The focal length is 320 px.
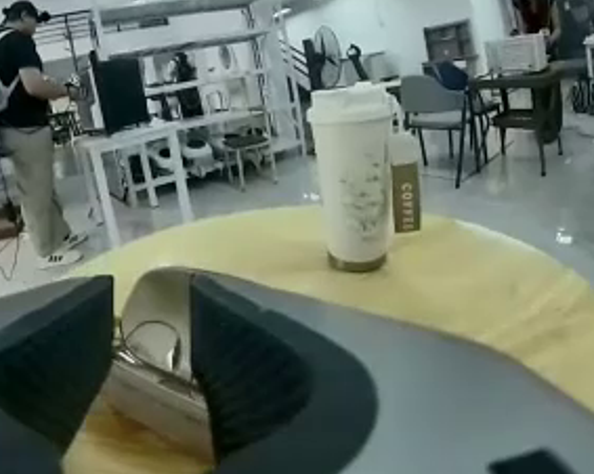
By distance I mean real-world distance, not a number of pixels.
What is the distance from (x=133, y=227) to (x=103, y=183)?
0.708 metres

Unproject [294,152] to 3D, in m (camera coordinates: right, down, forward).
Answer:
(0.008, -0.987, 3.848)

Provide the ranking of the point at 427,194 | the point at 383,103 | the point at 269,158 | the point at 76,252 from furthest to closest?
the point at 269,158
the point at 427,194
the point at 76,252
the point at 383,103

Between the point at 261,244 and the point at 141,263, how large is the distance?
0.558 feet

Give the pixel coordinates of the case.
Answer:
[150,401]

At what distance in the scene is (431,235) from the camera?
0.444 m

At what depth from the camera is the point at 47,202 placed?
1.558 metres

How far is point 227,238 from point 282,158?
3.282 meters

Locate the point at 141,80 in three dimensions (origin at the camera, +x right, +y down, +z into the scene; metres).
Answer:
(-0.974, -1.011, 1.744)

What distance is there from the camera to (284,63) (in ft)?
11.666

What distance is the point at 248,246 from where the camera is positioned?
46.6 centimetres

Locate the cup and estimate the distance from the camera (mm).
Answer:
(351, 177), 328 mm

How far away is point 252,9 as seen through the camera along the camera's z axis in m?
3.124

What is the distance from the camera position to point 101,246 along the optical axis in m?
1.995

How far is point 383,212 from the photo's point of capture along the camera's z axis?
0.359 meters

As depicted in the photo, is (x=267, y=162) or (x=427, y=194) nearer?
(x=427, y=194)

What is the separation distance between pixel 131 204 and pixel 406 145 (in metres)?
2.780

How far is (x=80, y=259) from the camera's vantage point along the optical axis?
1.807 meters

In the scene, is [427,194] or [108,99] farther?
[427,194]
